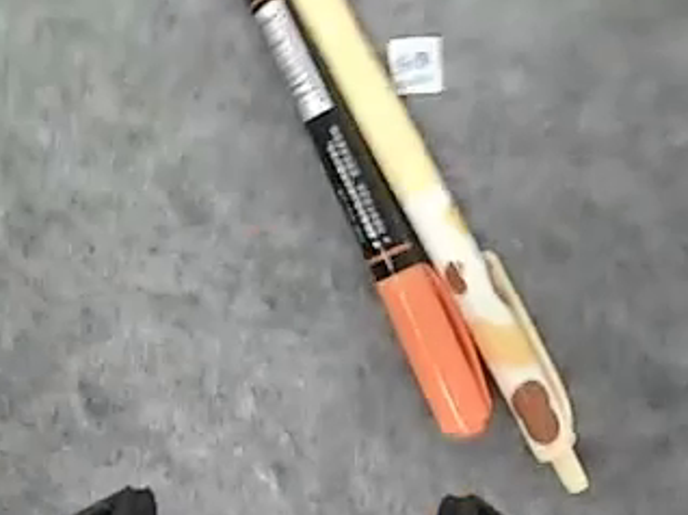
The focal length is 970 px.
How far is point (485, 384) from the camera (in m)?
0.23
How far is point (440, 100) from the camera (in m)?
0.24
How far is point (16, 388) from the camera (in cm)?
22.5
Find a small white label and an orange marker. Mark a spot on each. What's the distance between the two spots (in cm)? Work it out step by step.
Small white label: pixel (412, 61), depth ≈ 23.5 cm
Orange marker: pixel (347, 169), depth ≈ 22.6 cm
Offset across the image ≈ 3.2 cm
Depth offset = 23.5 - 22.6 = 0.9 cm
Distance = sqrt(offset across the image^2 + depth offset^2) = sqrt(3.2^2 + 0.9^2) = 3.3 cm
